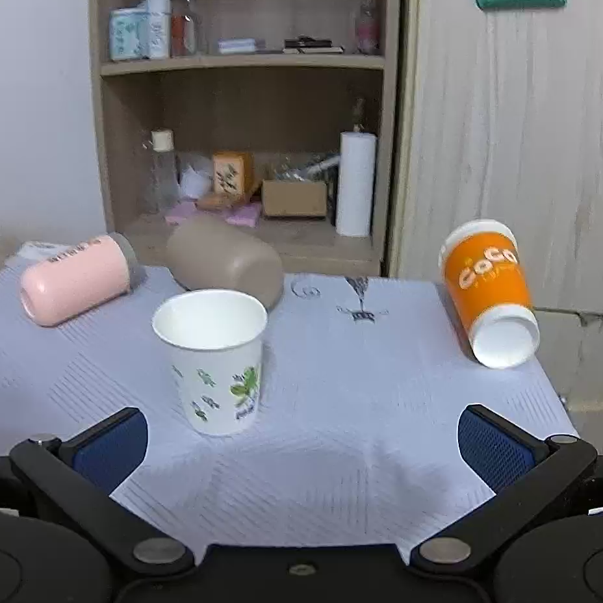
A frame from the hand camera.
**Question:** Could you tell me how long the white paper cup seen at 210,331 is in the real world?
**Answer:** 0.096 meters

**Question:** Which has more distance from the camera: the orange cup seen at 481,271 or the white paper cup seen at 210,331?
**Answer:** the orange cup

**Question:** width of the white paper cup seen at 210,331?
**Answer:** 0.057 meters

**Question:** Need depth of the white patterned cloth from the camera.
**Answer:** 0.306 meters

